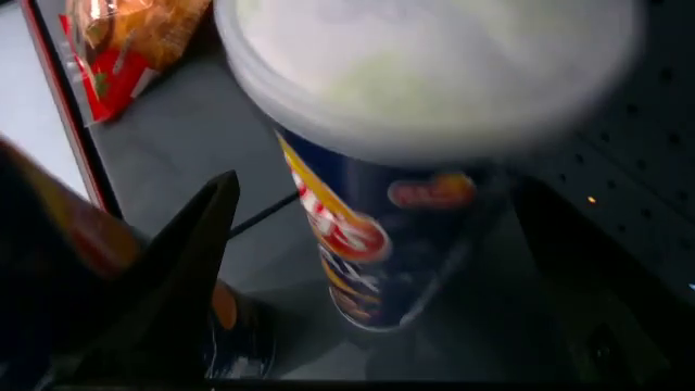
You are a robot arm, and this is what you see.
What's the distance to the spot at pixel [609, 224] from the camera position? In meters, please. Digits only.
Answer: 0.239
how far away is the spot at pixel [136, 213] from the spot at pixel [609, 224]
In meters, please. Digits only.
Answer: 0.337
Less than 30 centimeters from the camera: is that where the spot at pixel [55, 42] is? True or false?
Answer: false
